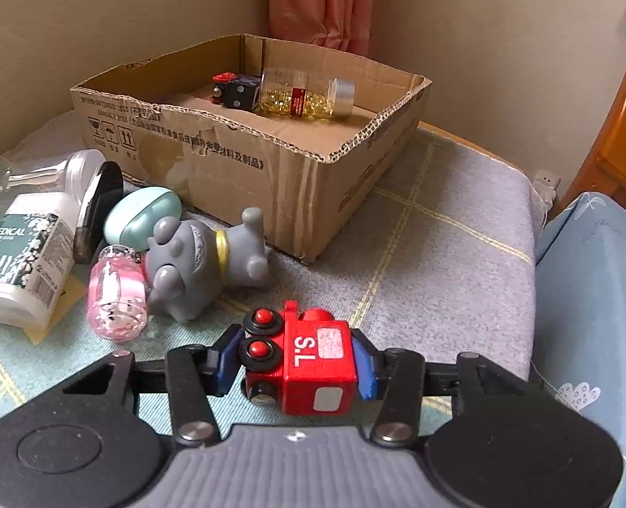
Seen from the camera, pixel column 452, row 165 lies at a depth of 322 mm.
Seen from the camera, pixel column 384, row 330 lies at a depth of 185 mm.
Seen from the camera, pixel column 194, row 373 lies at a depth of 81 mm.
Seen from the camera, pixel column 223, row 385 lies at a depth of 98 mm.
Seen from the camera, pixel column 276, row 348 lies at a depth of 116 mm.
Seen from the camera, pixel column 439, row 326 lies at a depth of 191 mm.
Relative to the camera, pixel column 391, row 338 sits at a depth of 183 mm.
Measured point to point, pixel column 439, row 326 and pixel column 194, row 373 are 155 mm apart.
